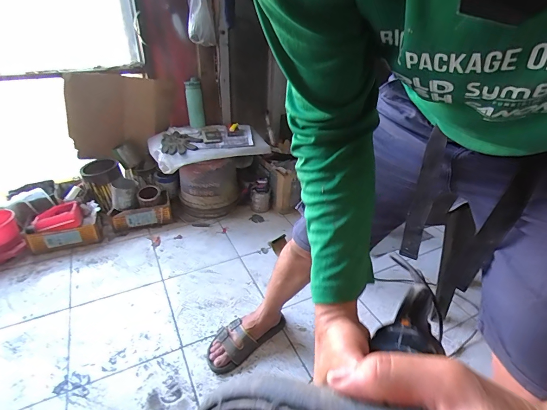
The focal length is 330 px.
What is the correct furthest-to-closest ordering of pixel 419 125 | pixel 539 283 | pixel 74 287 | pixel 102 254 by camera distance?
1. pixel 102 254
2. pixel 74 287
3. pixel 419 125
4. pixel 539 283

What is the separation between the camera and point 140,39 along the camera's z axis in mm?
1425

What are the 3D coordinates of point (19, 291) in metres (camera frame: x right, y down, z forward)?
(-0.834, 0.283, 1.071)

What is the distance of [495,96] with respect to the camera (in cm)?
26.5

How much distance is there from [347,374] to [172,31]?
5.021ft

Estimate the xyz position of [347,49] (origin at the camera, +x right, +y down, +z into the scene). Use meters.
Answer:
(0.066, -0.138, 0.289)

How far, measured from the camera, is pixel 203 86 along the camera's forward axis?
1.547m

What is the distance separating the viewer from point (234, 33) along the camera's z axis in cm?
140.5

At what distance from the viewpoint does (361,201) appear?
373 millimetres

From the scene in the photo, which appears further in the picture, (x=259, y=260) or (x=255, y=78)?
(x=255, y=78)

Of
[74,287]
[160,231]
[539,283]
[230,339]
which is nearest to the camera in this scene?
[539,283]

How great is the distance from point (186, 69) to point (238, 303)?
1102 mm

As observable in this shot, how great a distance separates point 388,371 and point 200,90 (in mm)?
1563

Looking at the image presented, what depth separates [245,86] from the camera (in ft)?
5.180

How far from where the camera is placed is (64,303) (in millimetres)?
1072

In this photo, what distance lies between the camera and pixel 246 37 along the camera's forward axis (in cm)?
146.0

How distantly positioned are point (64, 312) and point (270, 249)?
2.397 feet

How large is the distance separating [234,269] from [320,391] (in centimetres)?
106.7

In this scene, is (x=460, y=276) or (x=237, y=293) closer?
(x=460, y=276)

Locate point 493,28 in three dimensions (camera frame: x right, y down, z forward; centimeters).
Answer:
(14.5, -11.6, 21.5)

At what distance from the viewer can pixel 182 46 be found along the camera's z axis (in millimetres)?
1495

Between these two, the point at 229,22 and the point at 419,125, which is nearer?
the point at 419,125

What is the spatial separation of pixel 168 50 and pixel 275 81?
52.2cm
